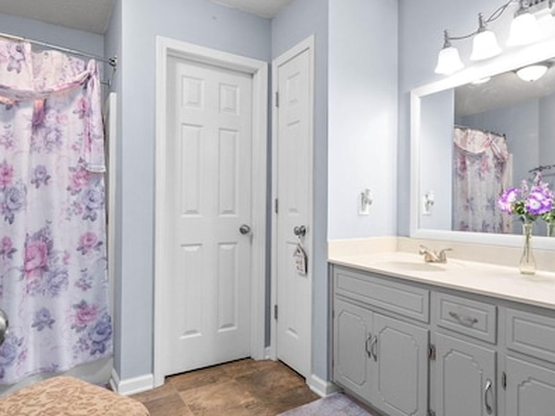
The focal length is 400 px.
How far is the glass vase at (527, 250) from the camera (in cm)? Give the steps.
Edge pixels: (527, 221), (527, 275)
Real span ≈ 23.7 cm
Apparent span = 275 - 221 = 54 px
Distance = focal length * real span / apparent span = 400 * 23.7 / 54 = 175.6 cm
